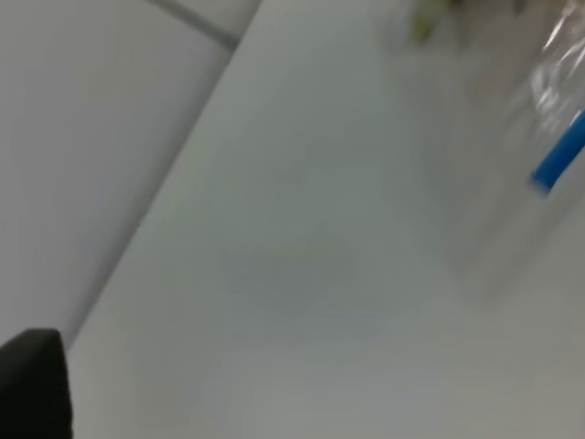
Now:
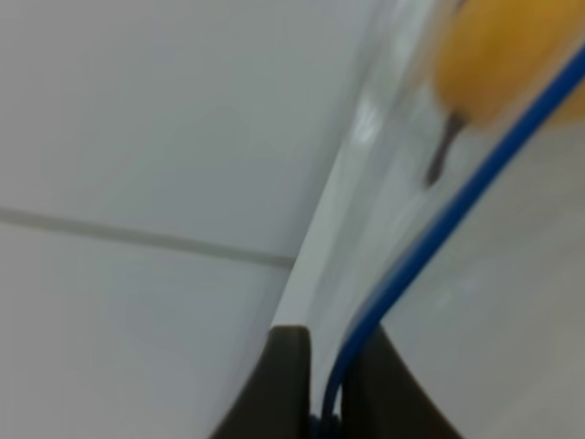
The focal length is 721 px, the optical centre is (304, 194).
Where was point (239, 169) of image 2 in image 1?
out of view
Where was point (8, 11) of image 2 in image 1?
out of view
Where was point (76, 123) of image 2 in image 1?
out of view
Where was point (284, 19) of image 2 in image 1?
out of view
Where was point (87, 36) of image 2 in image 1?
out of view
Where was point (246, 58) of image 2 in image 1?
out of view
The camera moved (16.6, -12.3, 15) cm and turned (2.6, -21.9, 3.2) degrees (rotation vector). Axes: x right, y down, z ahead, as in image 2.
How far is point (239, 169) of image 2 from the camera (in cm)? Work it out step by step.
Same point in image 1: out of view, so can't triangulate
Depth ≈ 35.3 cm
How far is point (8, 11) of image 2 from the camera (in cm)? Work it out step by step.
Same point in image 1: out of view, so can't triangulate
Depth ≈ 31.1 cm
